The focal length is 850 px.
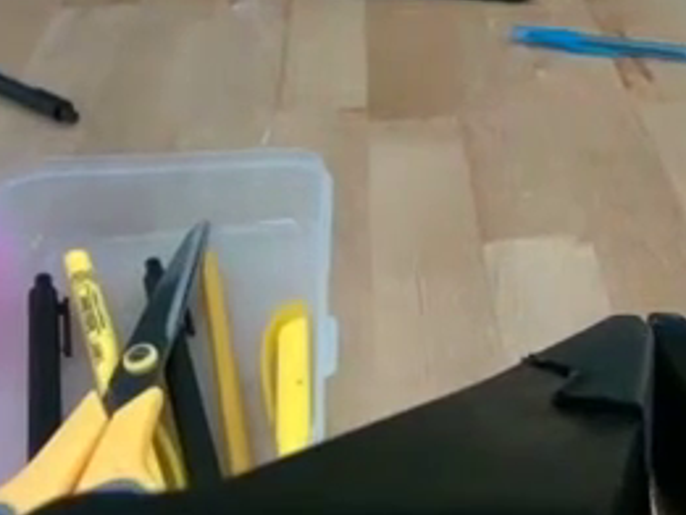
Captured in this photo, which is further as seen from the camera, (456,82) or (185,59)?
(185,59)

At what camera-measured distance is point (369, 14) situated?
0.528 meters

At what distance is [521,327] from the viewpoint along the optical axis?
32.8cm

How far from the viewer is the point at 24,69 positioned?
510mm

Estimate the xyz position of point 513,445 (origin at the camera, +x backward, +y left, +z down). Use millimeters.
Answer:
(-65, -13, 14)

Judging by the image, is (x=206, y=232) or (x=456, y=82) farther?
(x=456, y=82)

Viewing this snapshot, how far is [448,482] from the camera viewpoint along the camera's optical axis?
5.8 centimetres

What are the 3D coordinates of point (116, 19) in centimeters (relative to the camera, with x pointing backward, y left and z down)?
(-54.8, 13.2, -14.4)

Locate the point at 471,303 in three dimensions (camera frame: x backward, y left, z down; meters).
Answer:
(-0.340, -0.052, 0.018)

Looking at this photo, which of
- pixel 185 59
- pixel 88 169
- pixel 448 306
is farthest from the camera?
pixel 185 59

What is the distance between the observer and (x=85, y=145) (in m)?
0.451

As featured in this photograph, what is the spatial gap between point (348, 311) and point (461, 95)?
0.161m

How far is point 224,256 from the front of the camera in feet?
1.222

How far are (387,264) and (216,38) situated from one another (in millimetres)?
224

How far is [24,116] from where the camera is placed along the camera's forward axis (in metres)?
0.476

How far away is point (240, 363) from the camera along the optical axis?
332 millimetres

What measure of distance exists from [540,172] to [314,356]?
5.95 inches

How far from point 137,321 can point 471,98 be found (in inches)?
8.18

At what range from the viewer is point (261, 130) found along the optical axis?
44.6cm

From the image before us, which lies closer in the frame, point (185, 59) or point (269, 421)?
point (269, 421)

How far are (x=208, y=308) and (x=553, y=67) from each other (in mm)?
239

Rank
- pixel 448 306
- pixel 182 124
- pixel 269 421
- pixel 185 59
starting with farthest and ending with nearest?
pixel 185 59, pixel 182 124, pixel 448 306, pixel 269 421

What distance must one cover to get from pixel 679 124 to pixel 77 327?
11.45 inches
